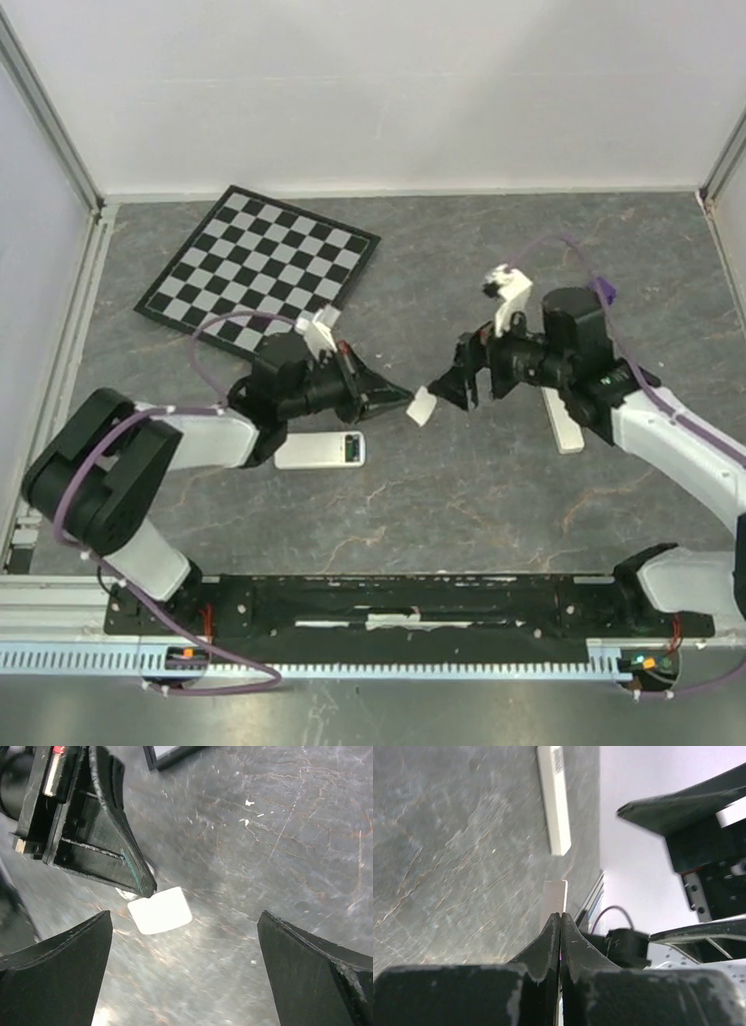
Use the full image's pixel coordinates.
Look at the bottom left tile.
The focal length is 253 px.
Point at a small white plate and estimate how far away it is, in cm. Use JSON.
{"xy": [160, 910], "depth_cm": 20.8}
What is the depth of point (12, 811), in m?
0.199
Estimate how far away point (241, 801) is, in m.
0.308
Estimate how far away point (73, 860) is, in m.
0.203
